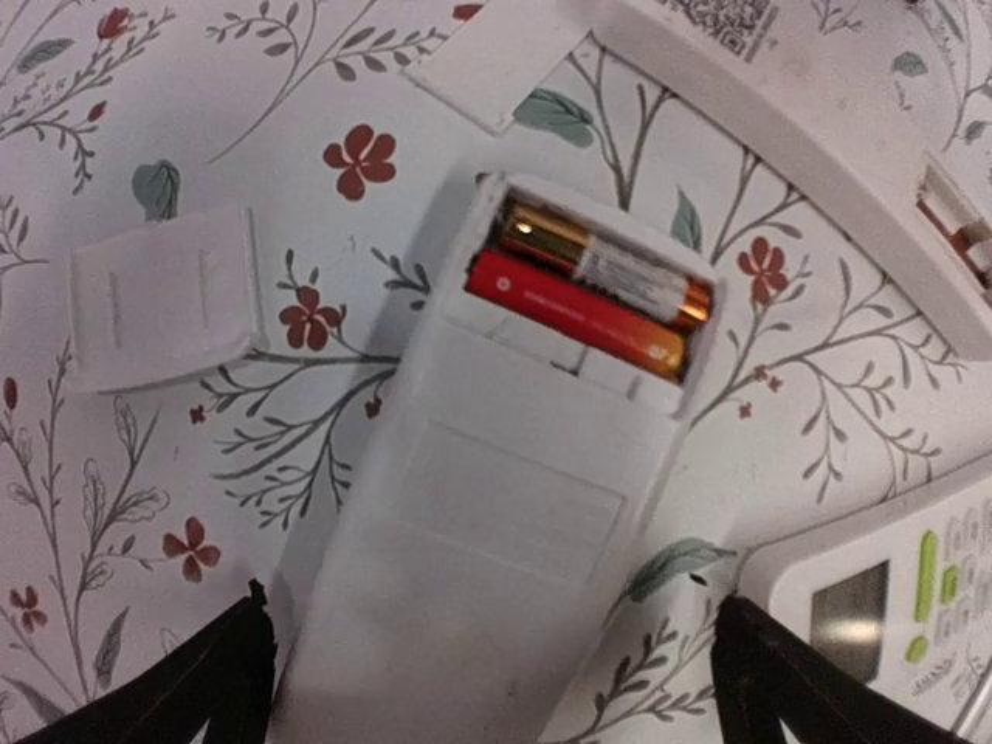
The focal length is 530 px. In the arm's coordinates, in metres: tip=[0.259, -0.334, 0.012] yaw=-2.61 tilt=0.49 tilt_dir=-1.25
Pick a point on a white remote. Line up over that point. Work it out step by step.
White remote: at (465, 527)
Where the gripper would land: (493, 632)
Offset right in the image ≈ -0.005 m
Offset up in the image ≈ 0.024 m
Image right, in the arm's axes = (cos(yaw), sin(yaw)) = (cos(-2.61), sin(-2.61)) = (-0.862, -0.507)
Image up, in the arm's axes = (-sin(yaw), cos(yaw)) = (0.507, -0.862)
Move = offset right × image right + offset up × image up = -0.005 × (-0.862, -0.507) + 0.024 × (0.507, -0.862) = (0.016, -0.018) m
New position = tip + move = (0.259, -0.334) + (0.016, -0.018) = (0.275, -0.352) m
Distance to move = √(0.016² + (-0.018)²) = 0.024 m
Lined up before moving (within 0.02 m)? 0.024 ≥ 0.02, so no
